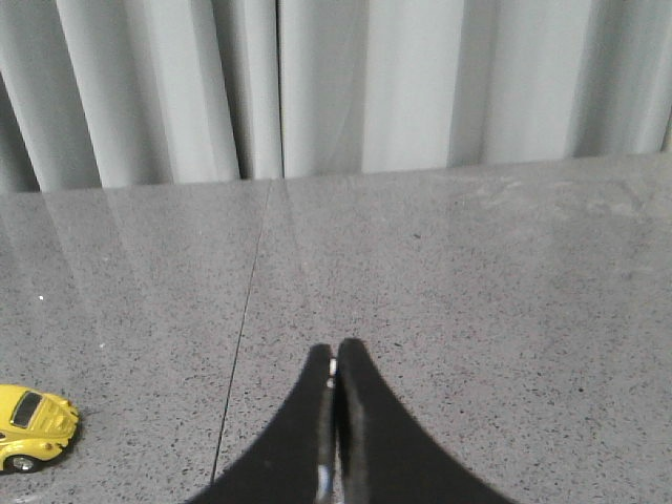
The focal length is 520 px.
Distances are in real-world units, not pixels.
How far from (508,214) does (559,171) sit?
15.5 cm

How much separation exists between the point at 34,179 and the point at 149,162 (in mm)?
169

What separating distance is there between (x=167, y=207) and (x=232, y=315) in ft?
0.829

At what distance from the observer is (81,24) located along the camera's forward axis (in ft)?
1.998

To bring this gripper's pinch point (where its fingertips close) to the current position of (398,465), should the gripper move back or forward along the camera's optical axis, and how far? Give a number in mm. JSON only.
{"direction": "back", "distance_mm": 49}

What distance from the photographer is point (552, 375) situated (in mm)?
360

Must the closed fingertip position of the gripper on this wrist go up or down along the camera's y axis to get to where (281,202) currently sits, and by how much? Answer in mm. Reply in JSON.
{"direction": "up", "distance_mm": 78}

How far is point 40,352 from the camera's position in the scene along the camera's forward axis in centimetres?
41.0

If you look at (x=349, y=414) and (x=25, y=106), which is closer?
(x=349, y=414)

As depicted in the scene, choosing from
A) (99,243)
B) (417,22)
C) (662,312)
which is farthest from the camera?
(417,22)

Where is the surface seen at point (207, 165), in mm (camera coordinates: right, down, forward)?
(-168, -100, 694)

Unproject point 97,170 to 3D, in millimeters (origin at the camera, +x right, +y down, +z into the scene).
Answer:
(-337, -99, 744)

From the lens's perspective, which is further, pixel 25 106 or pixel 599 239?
pixel 25 106

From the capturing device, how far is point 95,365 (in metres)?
0.392

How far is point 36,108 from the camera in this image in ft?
2.203

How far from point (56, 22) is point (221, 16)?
21.2 cm

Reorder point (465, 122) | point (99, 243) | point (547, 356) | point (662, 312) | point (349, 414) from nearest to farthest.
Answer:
point (349, 414)
point (547, 356)
point (662, 312)
point (99, 243)
point (465, 122)

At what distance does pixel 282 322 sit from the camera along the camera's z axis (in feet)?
1.395

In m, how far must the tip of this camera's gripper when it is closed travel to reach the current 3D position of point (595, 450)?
0.259

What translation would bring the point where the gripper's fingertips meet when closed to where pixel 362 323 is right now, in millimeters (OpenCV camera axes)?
(21, 36, 302)

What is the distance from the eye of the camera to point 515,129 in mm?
707

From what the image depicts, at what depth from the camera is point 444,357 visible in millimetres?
381

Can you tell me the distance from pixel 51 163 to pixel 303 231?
387 millimetres

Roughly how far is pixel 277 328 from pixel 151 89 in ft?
1.328

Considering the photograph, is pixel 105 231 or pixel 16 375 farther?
pixel 105 231

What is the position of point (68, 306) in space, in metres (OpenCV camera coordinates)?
(-0.235, 0.059, 0.463)

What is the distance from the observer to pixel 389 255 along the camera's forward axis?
510mm
